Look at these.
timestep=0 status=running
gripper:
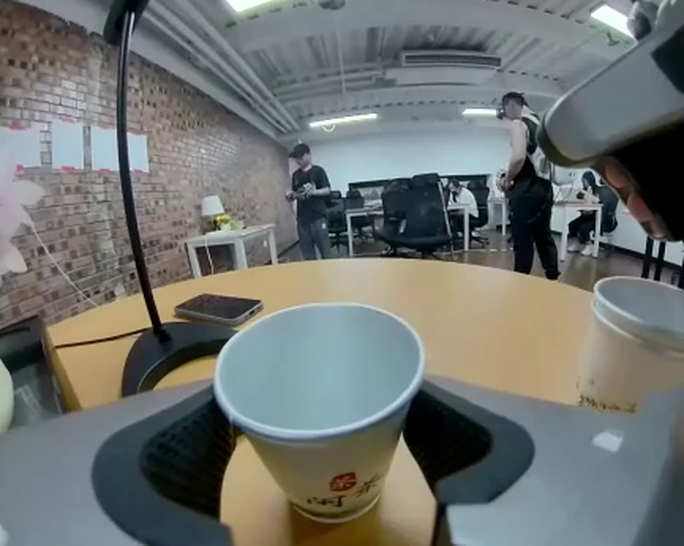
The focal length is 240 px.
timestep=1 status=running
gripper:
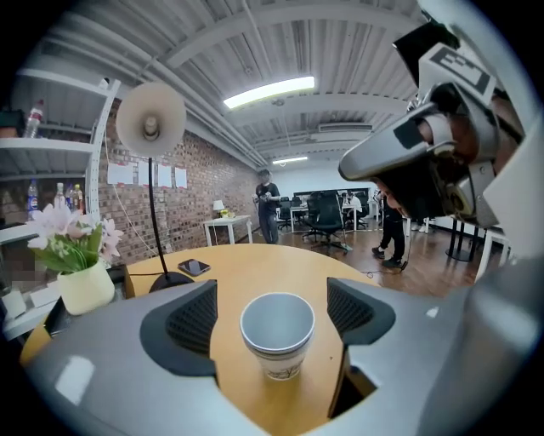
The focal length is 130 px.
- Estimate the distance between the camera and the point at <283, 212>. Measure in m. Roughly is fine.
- Roughly 4.6 m
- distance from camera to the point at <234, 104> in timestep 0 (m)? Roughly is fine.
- Roughly 2.6 m
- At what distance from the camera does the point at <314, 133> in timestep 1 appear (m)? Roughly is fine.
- Roughly 2.9 m
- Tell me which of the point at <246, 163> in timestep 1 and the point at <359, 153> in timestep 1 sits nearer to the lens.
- The point at <359, 153> in timestep 1
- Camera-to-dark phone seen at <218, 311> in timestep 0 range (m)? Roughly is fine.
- Roughly 0.3 m
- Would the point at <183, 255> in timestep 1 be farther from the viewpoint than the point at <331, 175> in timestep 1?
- No
